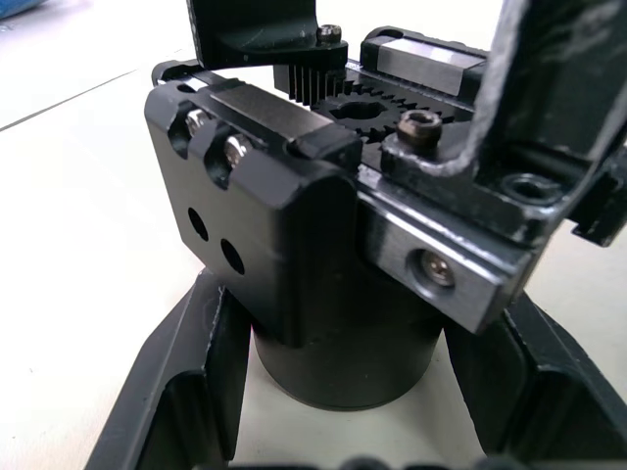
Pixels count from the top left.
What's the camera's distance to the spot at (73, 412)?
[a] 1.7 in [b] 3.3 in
b
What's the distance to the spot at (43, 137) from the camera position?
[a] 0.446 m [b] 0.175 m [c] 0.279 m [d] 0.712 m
b
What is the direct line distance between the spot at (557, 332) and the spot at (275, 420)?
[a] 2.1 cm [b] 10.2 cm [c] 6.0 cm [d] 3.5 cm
c
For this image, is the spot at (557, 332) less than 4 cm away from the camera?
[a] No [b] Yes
a
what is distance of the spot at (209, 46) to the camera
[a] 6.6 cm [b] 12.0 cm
a
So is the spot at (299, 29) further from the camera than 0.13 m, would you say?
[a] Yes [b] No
b
